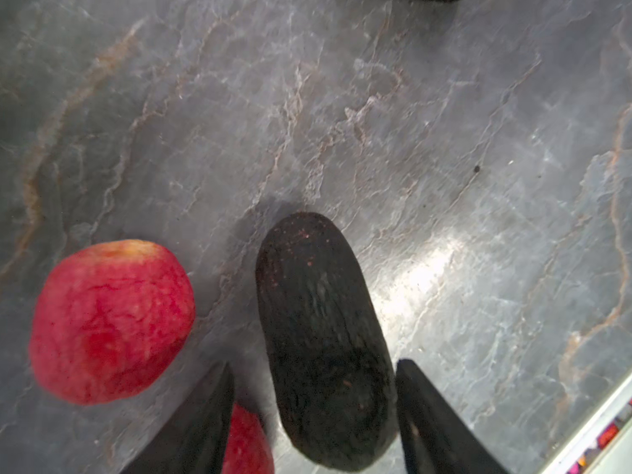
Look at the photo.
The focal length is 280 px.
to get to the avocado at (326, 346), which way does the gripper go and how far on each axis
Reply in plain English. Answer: The three-part move needed to put the fingertips on the avocado at (326, 346) is 0.008 meters right, 0.007 meters up and 0.007 meters forward.
